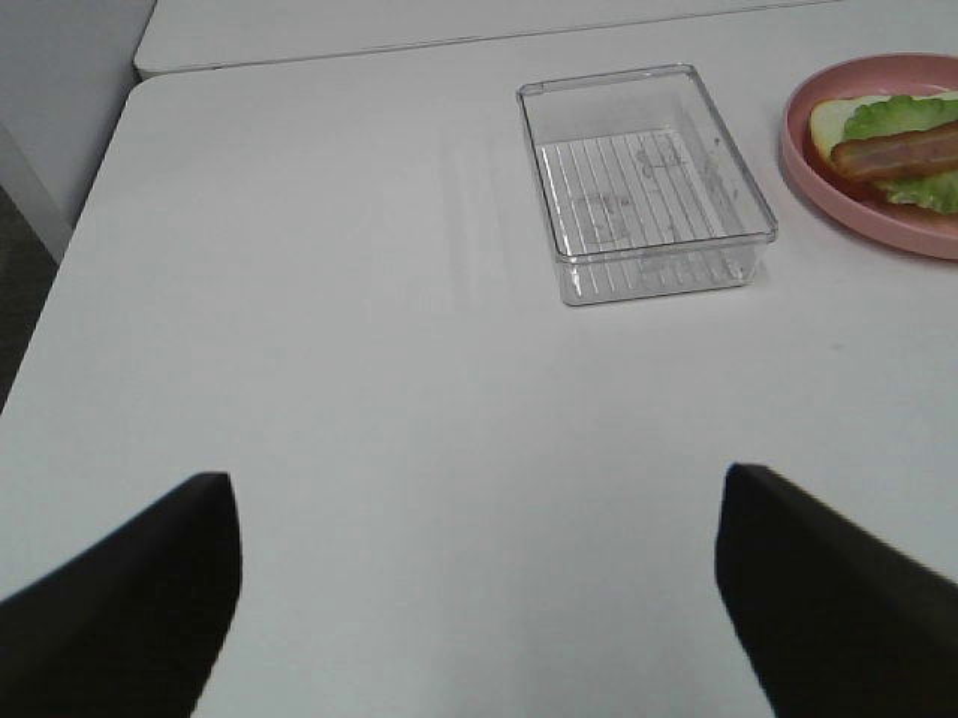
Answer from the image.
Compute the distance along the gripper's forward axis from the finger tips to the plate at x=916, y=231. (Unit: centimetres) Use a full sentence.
The fingertips would draw level with the plate at x=916, y=231 after a forward move of 34.9 cm.

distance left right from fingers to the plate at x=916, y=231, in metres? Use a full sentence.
Seen from the wrist camera, the plate at x=916, y=231 is offset from the fingertips by 0.279 m right.

